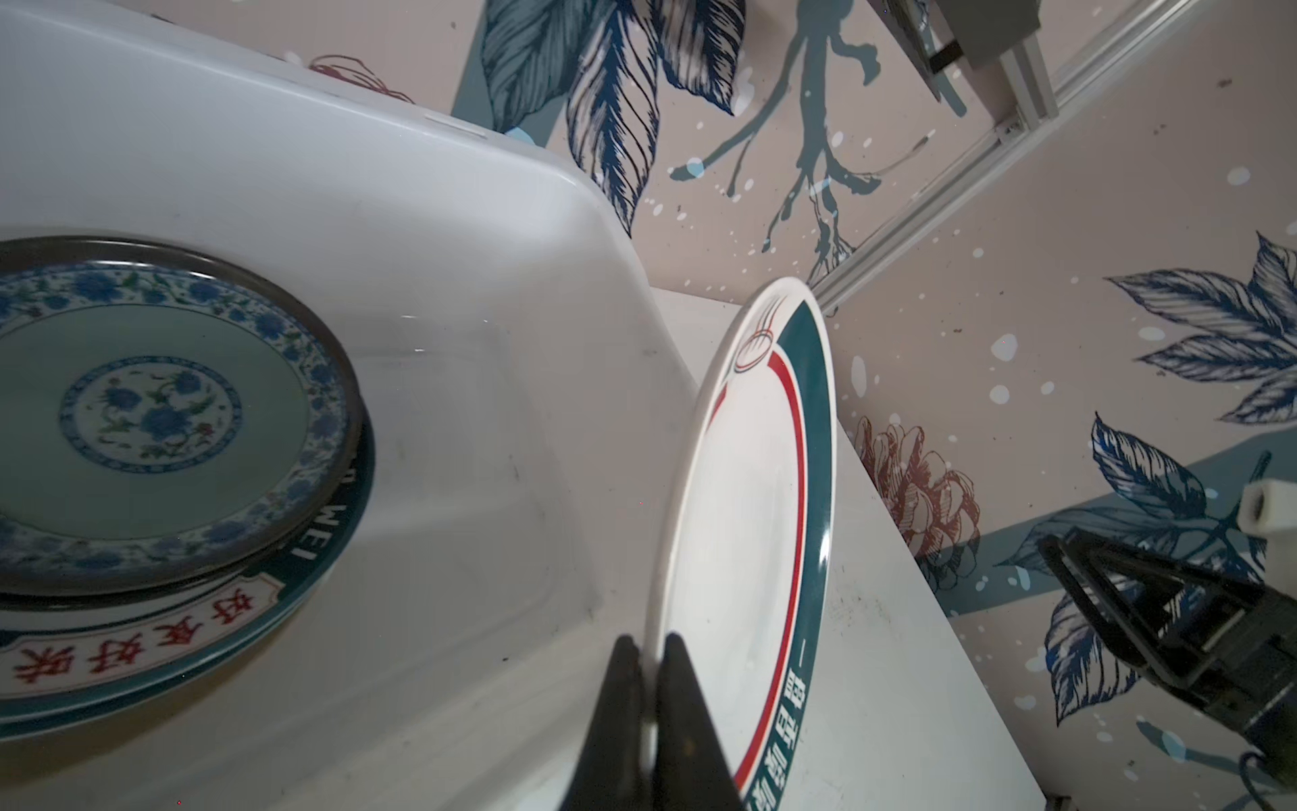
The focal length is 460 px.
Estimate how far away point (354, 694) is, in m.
0.233
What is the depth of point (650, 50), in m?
0.384
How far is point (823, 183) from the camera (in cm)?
60.1
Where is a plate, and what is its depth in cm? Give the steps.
Location: (182, 395)
Edge pixels: (180, 249), (180, 584)
Span in the image = 584 − 249 = 335 px
Real span ≈ 15.1 cm
Distance = focal length × real span / span in the image = 460 × 15.1 / 335 = 20.7 cm
